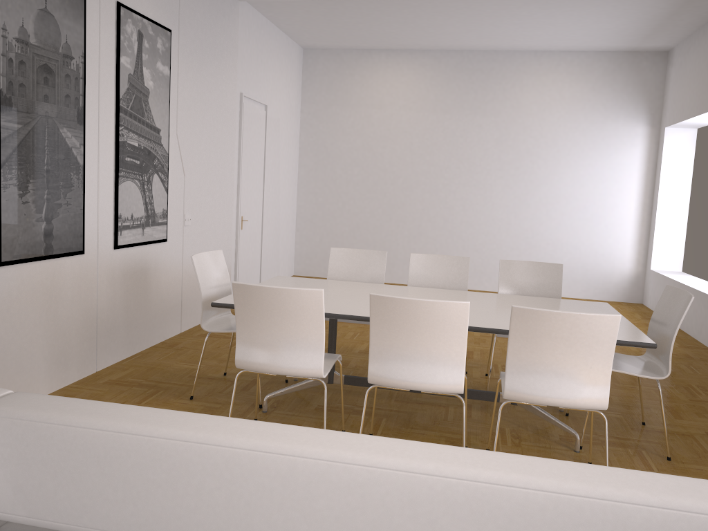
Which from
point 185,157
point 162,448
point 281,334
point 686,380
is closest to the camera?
point 162,448

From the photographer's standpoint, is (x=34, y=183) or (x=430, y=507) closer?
(x=430, y=507)

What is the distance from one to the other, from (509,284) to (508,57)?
5.17m

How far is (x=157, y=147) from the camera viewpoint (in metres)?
5.03

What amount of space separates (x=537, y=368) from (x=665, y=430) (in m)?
1.14

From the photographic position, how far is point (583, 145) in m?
8.70

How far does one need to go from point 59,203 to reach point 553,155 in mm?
6905

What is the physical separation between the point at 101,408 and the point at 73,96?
3070 mm

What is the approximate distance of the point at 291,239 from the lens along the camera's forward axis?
9.49m

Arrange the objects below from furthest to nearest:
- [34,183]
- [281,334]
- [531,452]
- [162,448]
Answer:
[34,183], [531,452], [281,334], [162,448]

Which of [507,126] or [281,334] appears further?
[507,126]

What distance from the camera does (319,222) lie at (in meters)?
9.57

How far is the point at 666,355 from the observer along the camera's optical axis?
3528mm

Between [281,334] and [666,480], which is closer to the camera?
[666,480]

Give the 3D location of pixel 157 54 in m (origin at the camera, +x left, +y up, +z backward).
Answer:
(1.57, 1.59, -4.92)

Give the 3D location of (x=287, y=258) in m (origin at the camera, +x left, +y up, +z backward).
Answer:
(1.02, -0.09, -9.34)

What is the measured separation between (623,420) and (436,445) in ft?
10.4

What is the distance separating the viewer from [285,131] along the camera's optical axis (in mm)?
8807

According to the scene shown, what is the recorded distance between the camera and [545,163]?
29.0 feet

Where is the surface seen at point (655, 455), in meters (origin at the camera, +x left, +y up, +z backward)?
(-1.72, -1.15, -3.49)

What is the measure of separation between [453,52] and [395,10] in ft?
6.81

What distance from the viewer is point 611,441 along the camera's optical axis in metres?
3.66

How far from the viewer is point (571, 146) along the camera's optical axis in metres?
8.73
